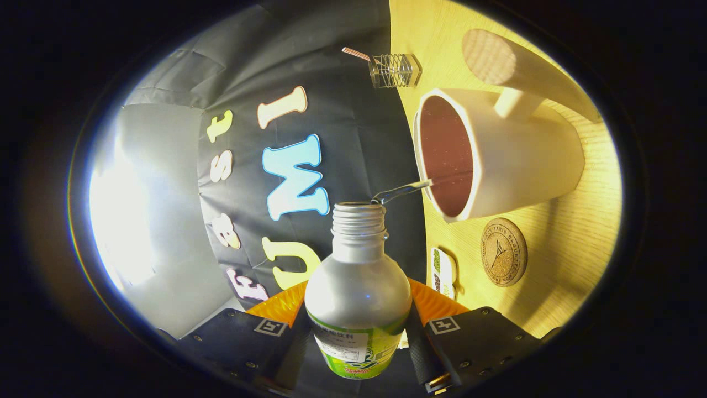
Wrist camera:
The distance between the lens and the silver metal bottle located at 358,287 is 3.3 in.
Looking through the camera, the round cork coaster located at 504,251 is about 5.3 in away.
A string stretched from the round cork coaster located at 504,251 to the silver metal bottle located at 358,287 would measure 6.3 in.
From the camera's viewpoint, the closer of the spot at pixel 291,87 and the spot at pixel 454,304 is the spot at pixel 454,304.
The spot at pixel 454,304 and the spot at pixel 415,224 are 21.7 in apart.
